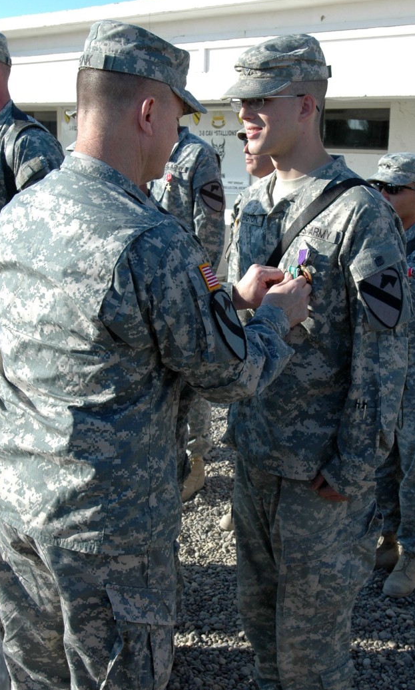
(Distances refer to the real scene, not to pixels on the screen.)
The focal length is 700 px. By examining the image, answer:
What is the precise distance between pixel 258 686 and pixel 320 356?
58.3 inches

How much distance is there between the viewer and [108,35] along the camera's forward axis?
187cm

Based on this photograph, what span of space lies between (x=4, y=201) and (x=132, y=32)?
2029 mm

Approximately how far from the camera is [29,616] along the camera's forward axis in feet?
6.60

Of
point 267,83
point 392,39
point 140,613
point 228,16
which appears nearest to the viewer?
point 140,613

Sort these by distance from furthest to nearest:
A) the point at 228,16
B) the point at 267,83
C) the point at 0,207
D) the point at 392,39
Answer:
the point at 228,16 → the point at 392,39 → the point at 0,207 → the point at 267,83

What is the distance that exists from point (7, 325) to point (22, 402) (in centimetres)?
22

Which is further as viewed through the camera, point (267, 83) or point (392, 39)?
point (392, 39)

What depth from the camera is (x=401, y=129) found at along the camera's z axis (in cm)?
902

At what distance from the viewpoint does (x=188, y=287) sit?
69.5 inches

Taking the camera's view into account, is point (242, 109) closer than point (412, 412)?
Yes

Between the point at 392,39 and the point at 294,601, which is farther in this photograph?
the point at 392,39

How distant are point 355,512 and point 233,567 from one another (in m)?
1.59

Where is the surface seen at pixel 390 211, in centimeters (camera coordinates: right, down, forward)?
(60, -44, 231)

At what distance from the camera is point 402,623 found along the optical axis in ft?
11.4

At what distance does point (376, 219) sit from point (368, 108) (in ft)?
26.0

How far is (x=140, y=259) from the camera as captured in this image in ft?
5.63

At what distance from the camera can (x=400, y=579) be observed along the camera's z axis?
371 cm

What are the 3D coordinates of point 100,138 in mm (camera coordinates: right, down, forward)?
(-282, -546, 1854)

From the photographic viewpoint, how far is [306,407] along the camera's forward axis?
2454 mm

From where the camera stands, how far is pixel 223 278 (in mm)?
10854

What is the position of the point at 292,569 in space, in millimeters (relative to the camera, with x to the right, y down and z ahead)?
(294, 781, 2449)

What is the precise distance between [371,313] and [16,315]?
107 cm
